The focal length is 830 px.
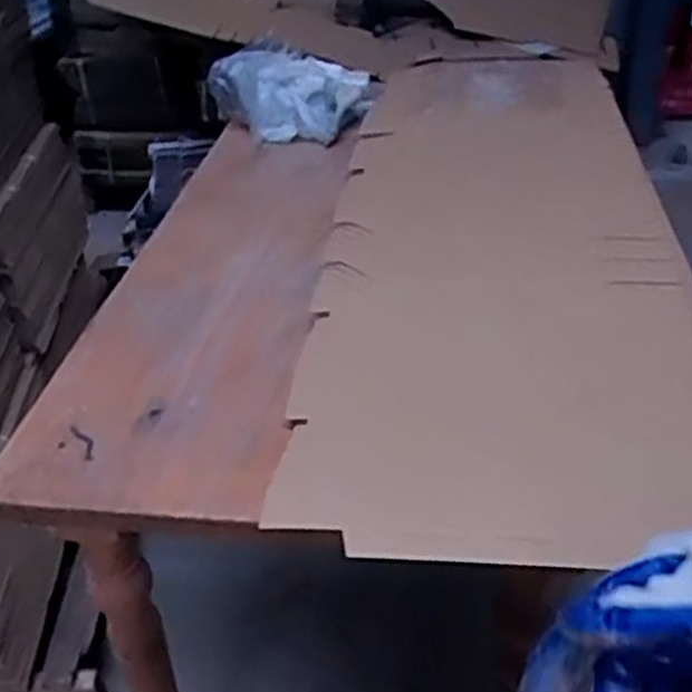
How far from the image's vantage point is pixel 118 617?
984 millimetres

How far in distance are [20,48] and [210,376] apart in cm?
102.3

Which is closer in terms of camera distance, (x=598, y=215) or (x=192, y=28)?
(x=598, y=215)

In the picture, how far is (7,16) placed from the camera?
1.492 metres

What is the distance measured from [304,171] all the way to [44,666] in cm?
92.0

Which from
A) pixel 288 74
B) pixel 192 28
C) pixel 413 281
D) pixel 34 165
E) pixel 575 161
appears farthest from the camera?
pixel 192 28

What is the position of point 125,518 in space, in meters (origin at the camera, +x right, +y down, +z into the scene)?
(-0.199, 0.155, 0.749)

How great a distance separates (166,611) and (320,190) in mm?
714

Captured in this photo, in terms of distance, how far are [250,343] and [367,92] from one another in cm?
70.5

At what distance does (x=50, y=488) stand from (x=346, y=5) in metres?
1.971

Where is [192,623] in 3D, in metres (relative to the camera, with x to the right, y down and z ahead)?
(-0.250, 0.452, 1.354)

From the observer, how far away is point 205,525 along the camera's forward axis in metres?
0.736

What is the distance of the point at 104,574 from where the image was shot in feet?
3.130

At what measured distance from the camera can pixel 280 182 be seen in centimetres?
128.7

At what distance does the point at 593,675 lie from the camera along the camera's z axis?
0.386 metres

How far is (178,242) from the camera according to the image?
1.189 m

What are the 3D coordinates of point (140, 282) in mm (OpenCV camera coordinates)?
(-269, -83, 1086)

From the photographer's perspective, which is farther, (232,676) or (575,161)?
(232,676)

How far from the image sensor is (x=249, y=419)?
832mm

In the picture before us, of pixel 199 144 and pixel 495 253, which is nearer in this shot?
pixel 495 253

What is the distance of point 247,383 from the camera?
0.881m

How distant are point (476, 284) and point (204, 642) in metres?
0.764

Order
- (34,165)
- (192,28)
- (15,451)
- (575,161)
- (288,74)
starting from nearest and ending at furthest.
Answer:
1. (15,451)
2. (575,161)
3. (288,74)
4. (34,165)
5. (192,28)
